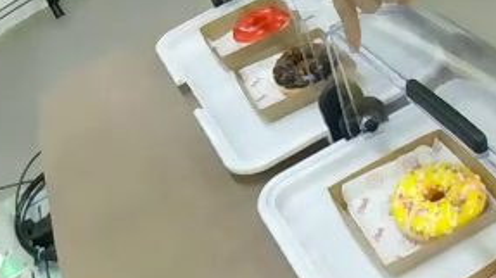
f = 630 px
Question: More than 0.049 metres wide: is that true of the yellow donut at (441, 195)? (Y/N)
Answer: Y

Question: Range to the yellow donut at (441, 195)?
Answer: Around 605 millimetres.

